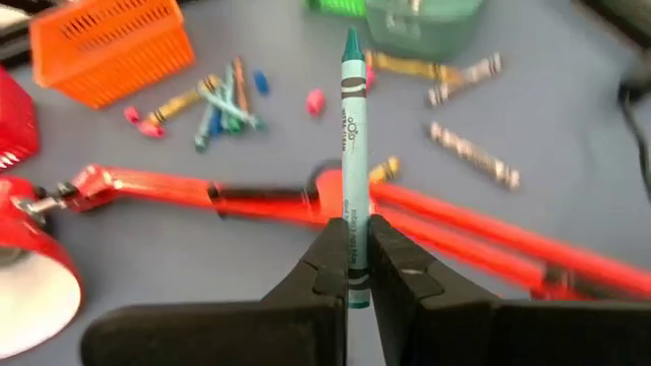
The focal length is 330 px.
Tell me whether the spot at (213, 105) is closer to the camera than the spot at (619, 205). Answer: nope
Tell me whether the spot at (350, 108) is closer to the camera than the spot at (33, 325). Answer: yep
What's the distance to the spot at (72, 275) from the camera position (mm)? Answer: 235 mm
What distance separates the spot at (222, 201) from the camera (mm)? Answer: 250 mm
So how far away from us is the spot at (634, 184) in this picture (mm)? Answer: 242 mm
